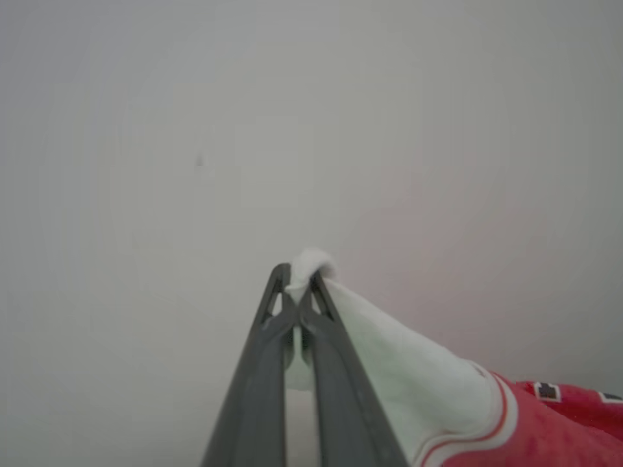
Prompt: From where this photo was taken, how far away is the point at (518, 91)?
Response: 25.2 cm

Prompt: Determine whether the point at (451, 340) or the point at (44, 118) is closer to the camera.
Response: The point at (44, 118)

Prompt: What depth does the camera see the point at (578, 187) at?
Response: 26.5 cm

Prompt: depth of the point at (342, 140)
Response: 25.1 cm

Prompt: The point at (84, 286) — depth?
Response: 29.9 cm

Prompt: Depth reading at the point at (59, 102)?
Response: 25.9 cm

Prompt: From the point at (44, 118), how far is the point at (451, 340)?
Response: 42.4 cm

Prompt: Straight-line distance, the point at (578, 187) to the point at (84, 286)?
Response: 45.2 cm

